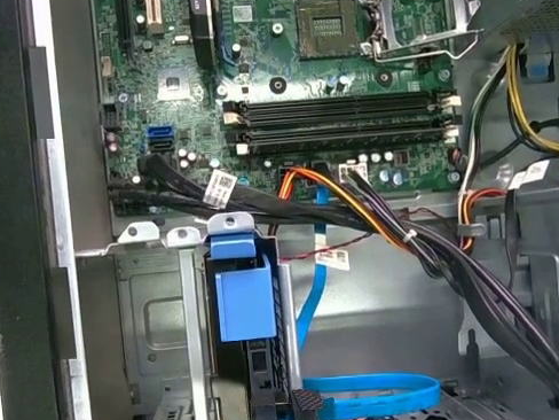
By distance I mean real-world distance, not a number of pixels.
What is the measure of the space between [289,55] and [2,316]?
9.75 inches

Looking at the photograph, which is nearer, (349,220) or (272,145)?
(349,220)

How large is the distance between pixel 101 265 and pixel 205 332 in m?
0.131

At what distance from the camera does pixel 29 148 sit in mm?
147

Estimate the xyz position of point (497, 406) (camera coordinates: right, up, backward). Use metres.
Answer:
(0.146, -0.132, -0.304)

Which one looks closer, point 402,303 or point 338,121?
point 338,121

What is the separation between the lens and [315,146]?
0.308 metres

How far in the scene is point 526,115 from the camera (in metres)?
0.349

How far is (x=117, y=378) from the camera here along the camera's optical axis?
27.2 cm

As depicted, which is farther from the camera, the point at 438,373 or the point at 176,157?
the point at 438,373

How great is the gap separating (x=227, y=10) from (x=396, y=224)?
0.610 ft

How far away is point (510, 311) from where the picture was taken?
0.238 metres

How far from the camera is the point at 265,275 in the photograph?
0.171 metres

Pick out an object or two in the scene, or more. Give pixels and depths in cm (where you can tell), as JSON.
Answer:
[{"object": "disk", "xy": [259, 385], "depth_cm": 17.3}, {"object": "drive cage", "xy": [158, 334], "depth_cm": 31.2}, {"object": "blue cable", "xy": [385, 403]}]

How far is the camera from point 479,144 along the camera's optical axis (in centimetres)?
33.1

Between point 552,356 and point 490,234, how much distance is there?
0.310 feet

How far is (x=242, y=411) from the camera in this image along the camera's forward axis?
0.562 feet

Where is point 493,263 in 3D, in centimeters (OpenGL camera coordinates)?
(13.0, -3.3, -28.3)
